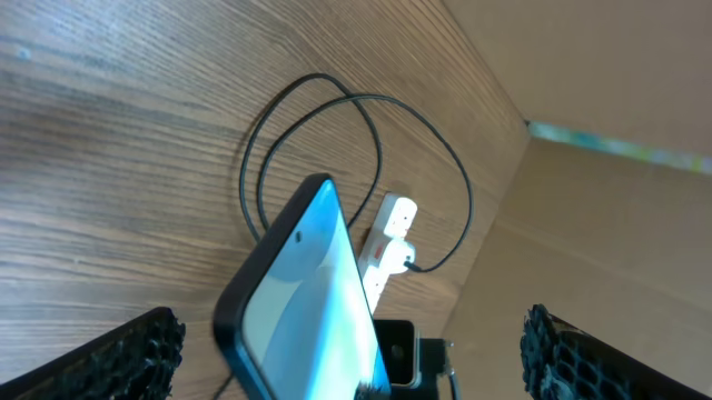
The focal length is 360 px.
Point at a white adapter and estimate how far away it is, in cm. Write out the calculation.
Position in the image: (386, 251)
Edges: (364, 245), (405, 261)
Apparent span = sqrt((405 - 364)**2 + (261 - 245)**2) = 44 px
Actual span ~ 6.3 cm
Distance from the camera = focal length * actual span / apparent span = 360 * 6.3 / 44 = 51.5 cm
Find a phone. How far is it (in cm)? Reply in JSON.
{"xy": [293, 321], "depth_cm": 10.0}
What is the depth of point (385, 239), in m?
0.49
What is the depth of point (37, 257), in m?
0.26
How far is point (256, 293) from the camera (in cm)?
8.5
